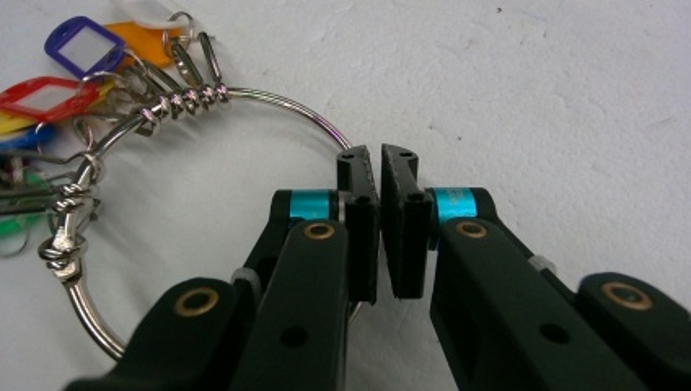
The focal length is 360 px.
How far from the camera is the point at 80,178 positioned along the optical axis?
0.355ft

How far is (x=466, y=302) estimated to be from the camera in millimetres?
64

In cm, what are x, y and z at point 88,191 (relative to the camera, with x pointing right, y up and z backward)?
(-7.9, 0.1, -10.9)

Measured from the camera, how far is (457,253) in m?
0.067

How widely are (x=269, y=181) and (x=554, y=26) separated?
0.416 feet

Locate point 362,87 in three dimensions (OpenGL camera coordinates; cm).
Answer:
(0.6, 4.0, -13.1)

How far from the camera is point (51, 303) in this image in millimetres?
103

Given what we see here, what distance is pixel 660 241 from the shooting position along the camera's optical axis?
10.2 centimetres

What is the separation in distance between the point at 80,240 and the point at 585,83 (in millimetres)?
176

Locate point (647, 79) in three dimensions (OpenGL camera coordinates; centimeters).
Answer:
(10.9, 4.2, -12.7)

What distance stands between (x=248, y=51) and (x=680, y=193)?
0.512 ft

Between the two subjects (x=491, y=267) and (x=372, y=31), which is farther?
(x=372, y=31)

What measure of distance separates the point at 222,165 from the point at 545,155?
107mm

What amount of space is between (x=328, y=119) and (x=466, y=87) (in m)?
0.052

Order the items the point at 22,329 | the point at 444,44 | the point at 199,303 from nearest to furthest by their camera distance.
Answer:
the point at 199,303, the point at 22,329, the point at 444,44

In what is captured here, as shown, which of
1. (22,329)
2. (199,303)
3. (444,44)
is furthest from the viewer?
(444,44)

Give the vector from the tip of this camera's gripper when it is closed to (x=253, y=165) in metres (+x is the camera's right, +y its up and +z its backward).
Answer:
(-0.040, 0.016, -0.007)

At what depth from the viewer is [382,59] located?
13.6cm

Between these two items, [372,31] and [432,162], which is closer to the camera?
[432,162]

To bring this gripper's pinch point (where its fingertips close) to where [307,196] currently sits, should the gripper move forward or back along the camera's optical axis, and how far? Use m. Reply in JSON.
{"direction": "back", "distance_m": 0.025}

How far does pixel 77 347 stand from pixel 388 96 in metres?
0.123

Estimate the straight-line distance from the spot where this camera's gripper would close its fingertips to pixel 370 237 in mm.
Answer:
32

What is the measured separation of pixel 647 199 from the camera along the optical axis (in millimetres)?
108

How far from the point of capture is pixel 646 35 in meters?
0.135

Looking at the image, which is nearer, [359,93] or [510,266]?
[510,266]

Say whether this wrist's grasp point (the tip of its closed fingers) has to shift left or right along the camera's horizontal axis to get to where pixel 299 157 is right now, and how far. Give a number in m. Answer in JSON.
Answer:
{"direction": "left", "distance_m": 0.024}

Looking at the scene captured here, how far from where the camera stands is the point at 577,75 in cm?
12.9
